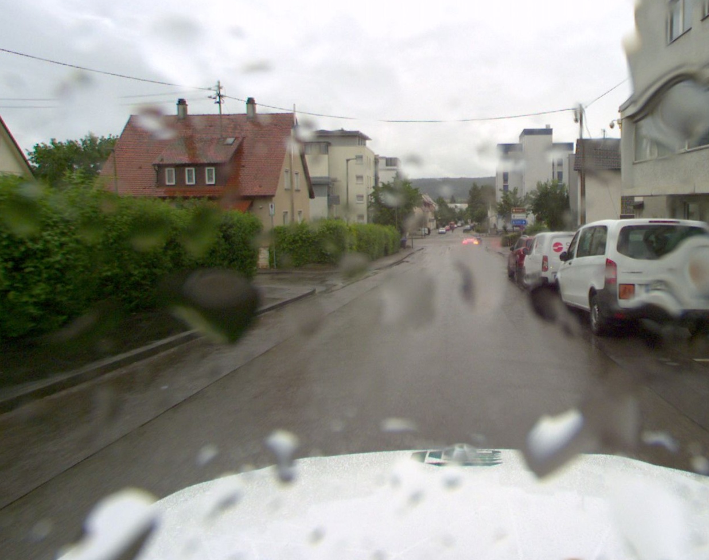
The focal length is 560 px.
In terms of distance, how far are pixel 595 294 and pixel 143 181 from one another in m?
30.6

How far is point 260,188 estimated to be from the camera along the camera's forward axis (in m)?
32.6

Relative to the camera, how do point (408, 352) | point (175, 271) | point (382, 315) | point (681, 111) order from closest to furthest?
point (408, 352), point (382, 315), point (175, 271), point (681, 111)

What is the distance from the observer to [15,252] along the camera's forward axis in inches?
332

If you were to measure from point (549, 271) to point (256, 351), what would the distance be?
8.38 metres

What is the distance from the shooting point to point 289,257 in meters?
29.9

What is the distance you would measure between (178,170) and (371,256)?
13045mm

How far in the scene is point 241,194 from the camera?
32.5 meters

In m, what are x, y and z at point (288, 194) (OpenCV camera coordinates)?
(-3.85, -5.30, 35.71)

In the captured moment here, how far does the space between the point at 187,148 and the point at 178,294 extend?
22.5 meters

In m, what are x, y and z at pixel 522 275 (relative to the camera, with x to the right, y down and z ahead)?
(5.46, -0.15, 17.21)

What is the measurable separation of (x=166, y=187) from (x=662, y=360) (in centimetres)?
3056

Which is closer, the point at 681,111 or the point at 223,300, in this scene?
the point at 223,300

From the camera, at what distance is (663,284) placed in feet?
25.8

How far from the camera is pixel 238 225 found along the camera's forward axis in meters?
15.6

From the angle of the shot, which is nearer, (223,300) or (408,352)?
(408,352)

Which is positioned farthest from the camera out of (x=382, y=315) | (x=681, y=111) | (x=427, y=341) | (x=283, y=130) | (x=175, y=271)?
(x=283, y=130)

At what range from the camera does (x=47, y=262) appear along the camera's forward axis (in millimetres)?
8818

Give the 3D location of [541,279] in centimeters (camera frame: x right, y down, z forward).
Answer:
(491, -1, 1387)

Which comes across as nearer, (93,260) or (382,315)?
(93,260)

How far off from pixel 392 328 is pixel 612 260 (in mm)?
3946

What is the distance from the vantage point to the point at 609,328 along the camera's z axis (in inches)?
317

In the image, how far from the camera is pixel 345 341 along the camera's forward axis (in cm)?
890
